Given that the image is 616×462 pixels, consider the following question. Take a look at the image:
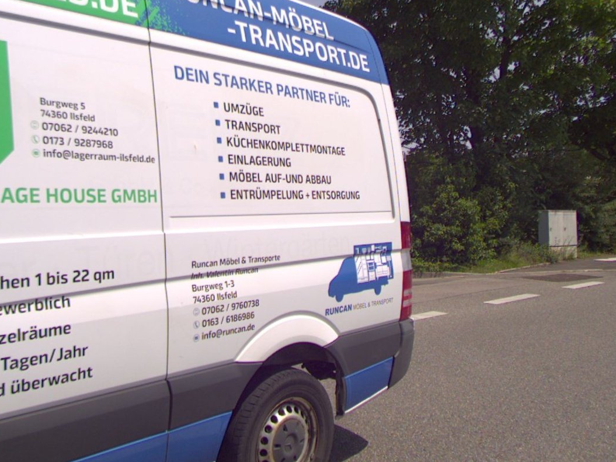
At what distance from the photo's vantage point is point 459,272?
1484cm

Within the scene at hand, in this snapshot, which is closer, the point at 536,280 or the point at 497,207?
the point at 536,280

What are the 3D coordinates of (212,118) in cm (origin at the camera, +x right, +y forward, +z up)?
(-44, 260, 50)

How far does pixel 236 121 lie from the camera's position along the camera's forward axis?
2707mm

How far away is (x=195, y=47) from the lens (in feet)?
8.33

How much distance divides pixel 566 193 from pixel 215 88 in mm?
18300

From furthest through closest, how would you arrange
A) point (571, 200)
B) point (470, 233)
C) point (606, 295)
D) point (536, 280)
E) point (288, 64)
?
point (571, 200) → point (470, 233) → point (536, 280) → point (606, 295) → point (288, 64)

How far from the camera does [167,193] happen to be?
7.88ft

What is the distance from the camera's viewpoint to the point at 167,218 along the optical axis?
2394mm

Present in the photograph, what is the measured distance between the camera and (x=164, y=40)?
242 cm

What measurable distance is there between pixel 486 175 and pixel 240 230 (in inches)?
590

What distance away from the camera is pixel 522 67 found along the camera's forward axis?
17.2 meters

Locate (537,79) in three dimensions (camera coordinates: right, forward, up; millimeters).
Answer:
(6989, 18728, 4531)

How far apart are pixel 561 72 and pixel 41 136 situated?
63.7 feet

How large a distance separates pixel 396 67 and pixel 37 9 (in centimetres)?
237

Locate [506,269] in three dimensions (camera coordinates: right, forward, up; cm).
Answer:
(493, 1542, -92)

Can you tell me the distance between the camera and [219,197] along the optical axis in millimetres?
2604

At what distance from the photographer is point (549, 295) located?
10809mm

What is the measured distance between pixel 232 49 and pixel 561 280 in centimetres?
1201

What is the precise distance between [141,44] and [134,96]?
22 cm

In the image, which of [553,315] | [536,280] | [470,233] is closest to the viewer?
[553,315]

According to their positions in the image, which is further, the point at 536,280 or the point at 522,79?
the point at 522,79

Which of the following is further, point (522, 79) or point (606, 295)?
point (522, 79)
